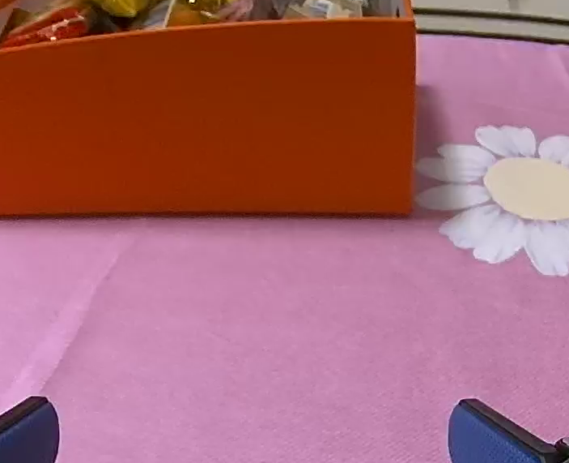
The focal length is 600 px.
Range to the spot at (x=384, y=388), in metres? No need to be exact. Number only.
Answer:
0.22
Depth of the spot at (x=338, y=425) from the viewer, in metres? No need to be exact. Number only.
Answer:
0.21
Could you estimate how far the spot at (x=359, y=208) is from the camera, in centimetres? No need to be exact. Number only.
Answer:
30
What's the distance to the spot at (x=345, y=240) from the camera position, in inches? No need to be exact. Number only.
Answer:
11
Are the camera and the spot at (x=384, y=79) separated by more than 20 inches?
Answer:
nope
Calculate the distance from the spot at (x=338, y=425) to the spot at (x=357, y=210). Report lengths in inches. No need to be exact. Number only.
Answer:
5
